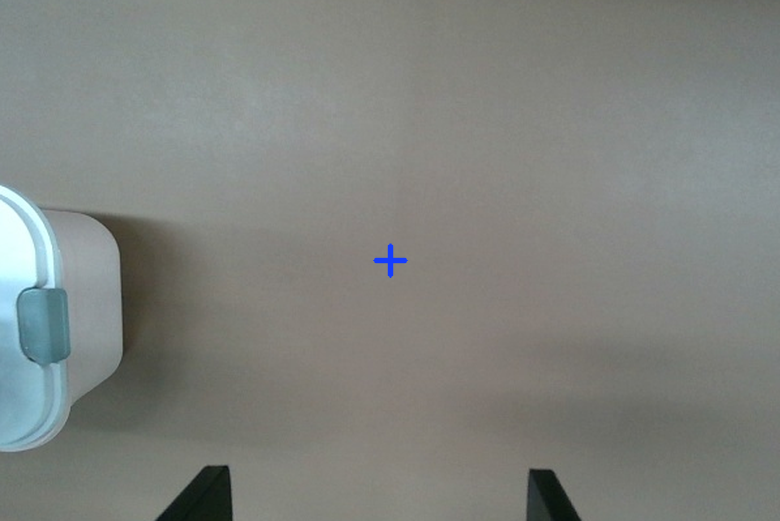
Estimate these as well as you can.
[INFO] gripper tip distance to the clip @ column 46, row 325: 15.6 inches
